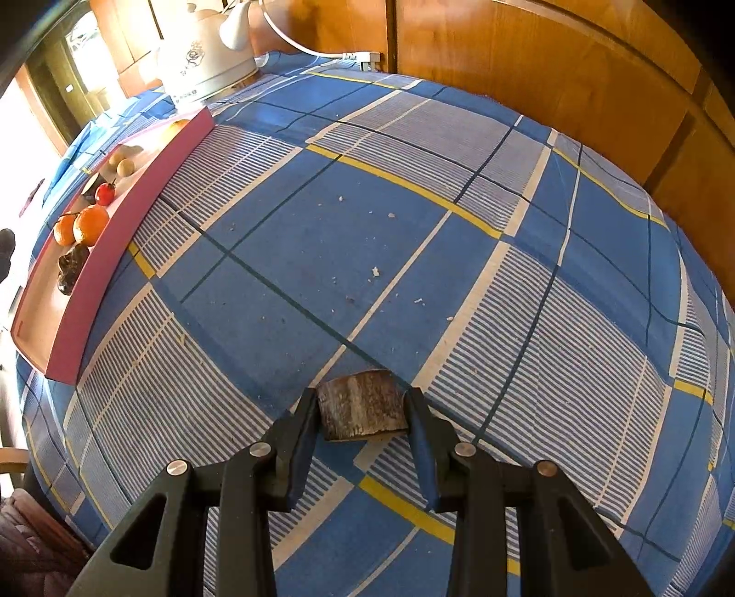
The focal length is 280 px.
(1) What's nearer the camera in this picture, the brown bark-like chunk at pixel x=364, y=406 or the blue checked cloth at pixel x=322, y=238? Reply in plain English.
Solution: Should be the brown bark-like chunk.
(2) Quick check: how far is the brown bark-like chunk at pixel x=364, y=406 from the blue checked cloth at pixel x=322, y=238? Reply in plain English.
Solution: About 103mm.
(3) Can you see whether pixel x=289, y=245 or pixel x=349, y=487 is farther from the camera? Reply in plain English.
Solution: My answer is pixel x=289, y=245.
